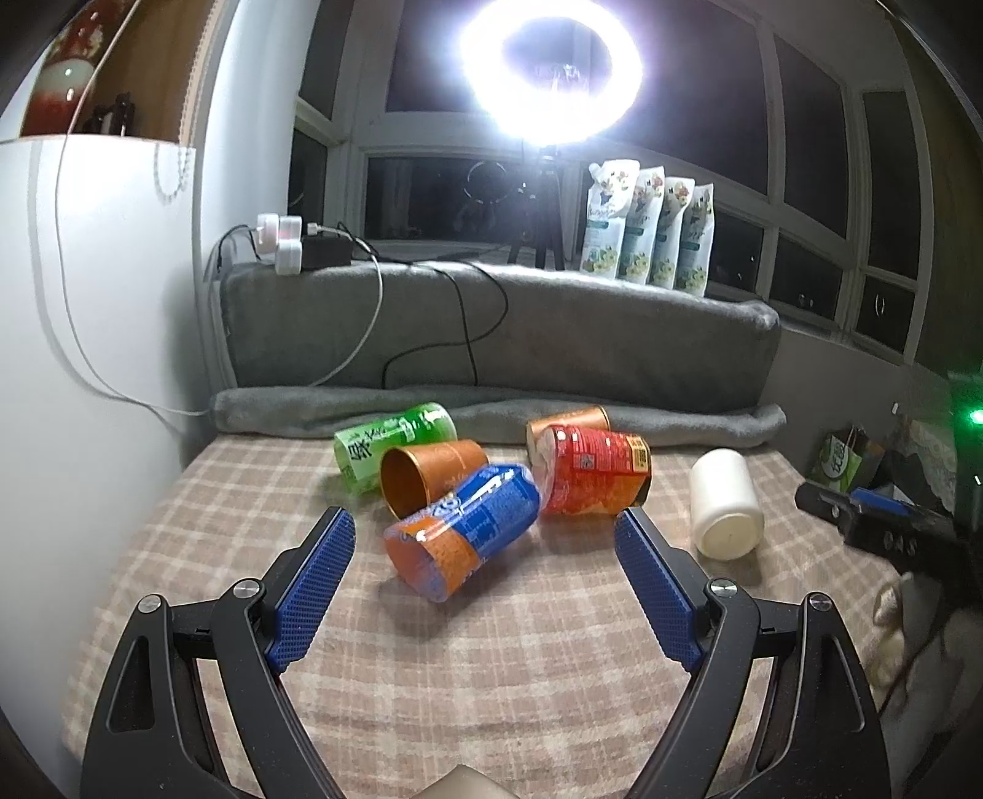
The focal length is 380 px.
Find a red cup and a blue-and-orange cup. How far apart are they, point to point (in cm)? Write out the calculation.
Red cup: at (591, 470), depth ≈ 30.6 cm
Blue-and-orange cup: at (462, 529), depth ≈ 24.7 cm
Gap in the image plane ≈ 10.9 cm
Depth gap = 30.6 − 24.7 = 5.9 cm
Distance = √(gap in the image plane² + depth gap²) = √(10.9² + 5.9²) = 12.4 cm
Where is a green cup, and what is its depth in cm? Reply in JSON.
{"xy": [397, 428], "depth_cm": 35.7}
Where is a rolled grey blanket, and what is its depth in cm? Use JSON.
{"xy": [677, 423], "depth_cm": 45.2}
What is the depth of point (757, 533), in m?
0.257
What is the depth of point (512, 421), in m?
0.441
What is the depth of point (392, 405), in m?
0.440
